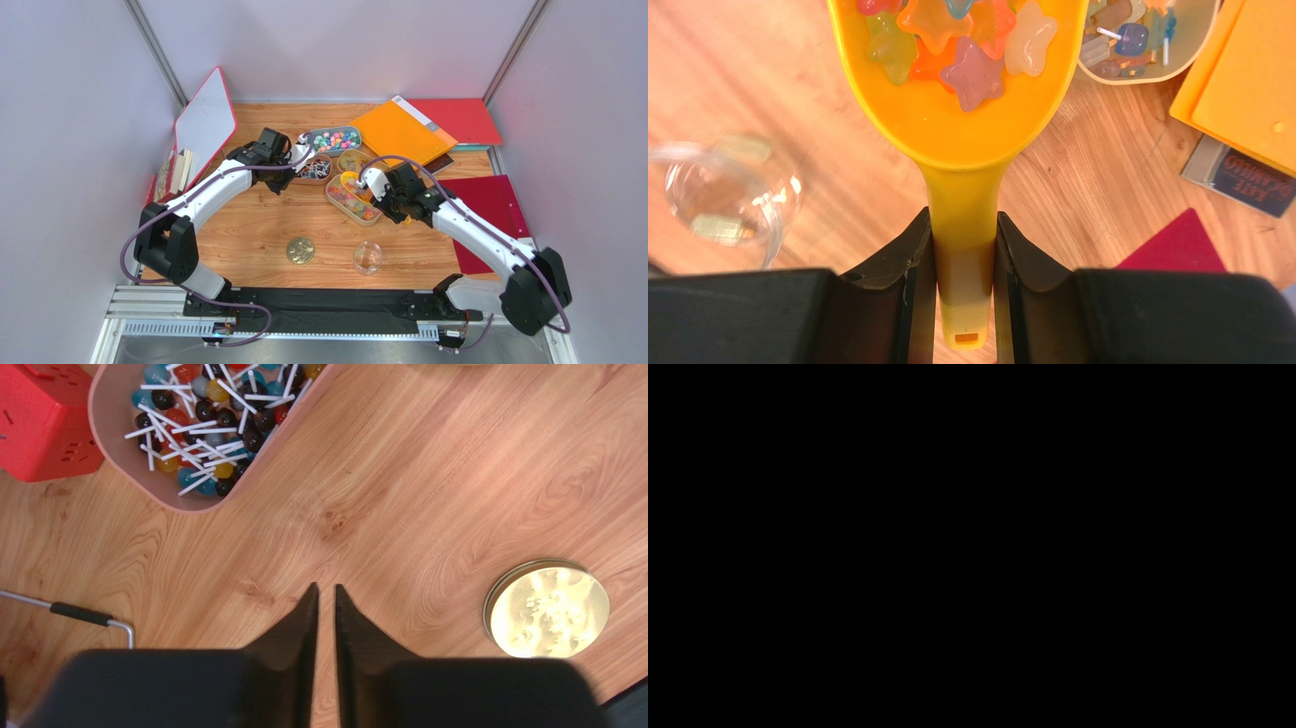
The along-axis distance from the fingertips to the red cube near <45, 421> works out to 3.6 inches.
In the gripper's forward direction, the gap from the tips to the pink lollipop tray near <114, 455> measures 3.8 inches.
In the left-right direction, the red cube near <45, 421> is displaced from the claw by 6.3 inches to the left.
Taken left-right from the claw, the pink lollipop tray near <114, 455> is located 5.4 inches to the left.
